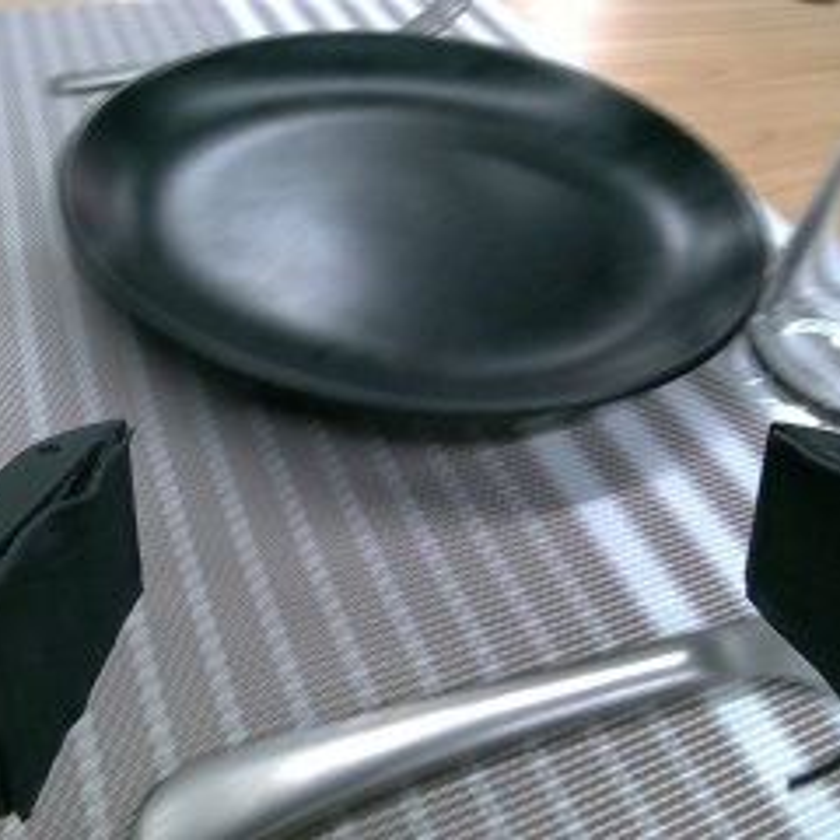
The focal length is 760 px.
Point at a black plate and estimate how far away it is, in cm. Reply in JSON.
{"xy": [397, 218], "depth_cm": 25.0}
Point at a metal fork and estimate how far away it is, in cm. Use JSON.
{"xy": [75, 82], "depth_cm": 31.3}
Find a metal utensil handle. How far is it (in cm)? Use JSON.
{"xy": [278, 782], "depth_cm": 13.1}
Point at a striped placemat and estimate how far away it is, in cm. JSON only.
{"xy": [386, 568], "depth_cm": 16.6}
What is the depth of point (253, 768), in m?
0.133
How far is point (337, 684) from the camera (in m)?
0.148
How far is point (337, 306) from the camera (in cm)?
21.8
